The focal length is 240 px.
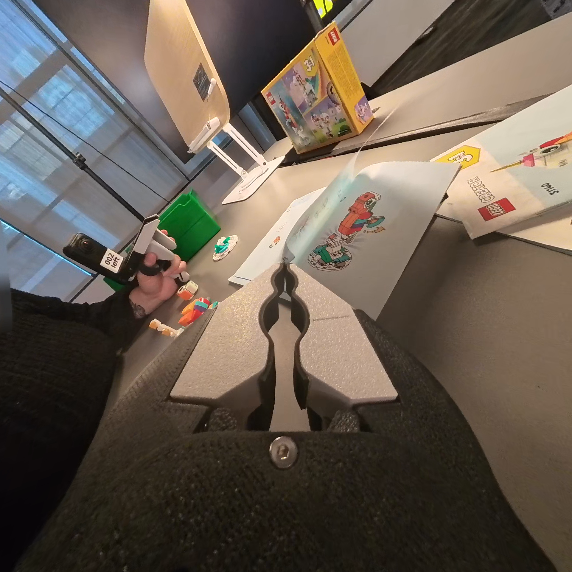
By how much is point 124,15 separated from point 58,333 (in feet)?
5.266

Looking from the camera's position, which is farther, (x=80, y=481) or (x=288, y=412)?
(x=288, y=412)

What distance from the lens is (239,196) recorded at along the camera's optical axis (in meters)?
0.666

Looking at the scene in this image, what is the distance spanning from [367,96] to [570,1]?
1.065m

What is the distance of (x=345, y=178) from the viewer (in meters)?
0.246

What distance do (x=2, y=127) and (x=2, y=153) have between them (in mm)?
217

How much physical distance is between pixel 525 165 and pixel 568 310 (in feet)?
0.375

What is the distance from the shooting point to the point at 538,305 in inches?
4.52

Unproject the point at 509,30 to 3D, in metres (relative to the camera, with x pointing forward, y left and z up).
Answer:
(1.886, -1.757, 2.008)

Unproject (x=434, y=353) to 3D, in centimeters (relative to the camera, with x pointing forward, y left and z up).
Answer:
(13.0, -8.0, -3.7)

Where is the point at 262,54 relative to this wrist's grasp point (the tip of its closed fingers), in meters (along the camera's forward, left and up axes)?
(1.229, 0.138, 1.317)

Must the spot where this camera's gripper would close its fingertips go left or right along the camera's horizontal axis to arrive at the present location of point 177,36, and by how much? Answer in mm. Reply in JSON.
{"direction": "left", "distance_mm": 211}

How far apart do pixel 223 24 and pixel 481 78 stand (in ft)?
5.451

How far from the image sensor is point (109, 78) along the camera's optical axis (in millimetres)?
1203

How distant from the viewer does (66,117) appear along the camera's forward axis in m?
2.200

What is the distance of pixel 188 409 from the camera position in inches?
2.45

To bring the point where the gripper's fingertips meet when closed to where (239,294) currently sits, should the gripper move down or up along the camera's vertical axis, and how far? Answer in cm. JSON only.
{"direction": "down", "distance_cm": 1.7}

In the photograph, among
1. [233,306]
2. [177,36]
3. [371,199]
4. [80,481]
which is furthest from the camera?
[177,36]

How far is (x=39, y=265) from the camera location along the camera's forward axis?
2.490 metres

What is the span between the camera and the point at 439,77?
35.0 cm

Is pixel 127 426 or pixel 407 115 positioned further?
pixel 407 115

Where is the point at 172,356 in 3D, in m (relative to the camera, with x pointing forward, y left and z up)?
(0.077, 0.036, -0.022)

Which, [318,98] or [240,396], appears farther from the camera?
[318,98]

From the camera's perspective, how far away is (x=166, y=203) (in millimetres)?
2737

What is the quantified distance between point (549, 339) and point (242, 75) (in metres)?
1.860

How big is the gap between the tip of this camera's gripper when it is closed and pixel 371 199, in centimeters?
13.3

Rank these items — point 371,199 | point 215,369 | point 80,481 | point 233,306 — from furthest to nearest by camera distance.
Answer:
point 371,199, point 233,306, point 215,369, point 80,481
